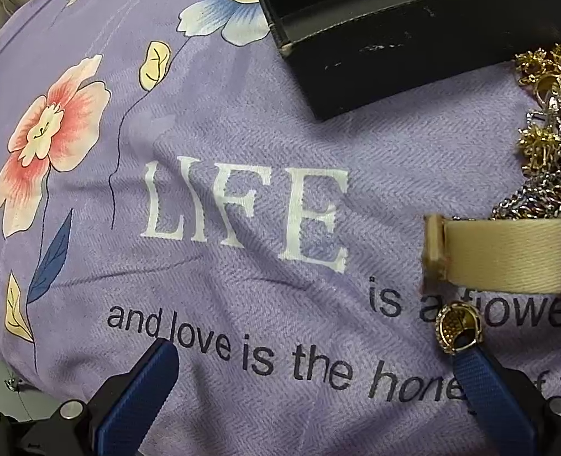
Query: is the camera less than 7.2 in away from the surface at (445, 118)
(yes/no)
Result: Yes
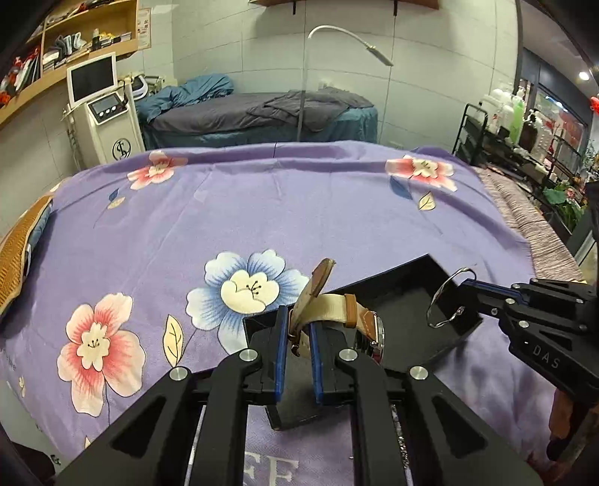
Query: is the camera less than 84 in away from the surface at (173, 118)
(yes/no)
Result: Yes
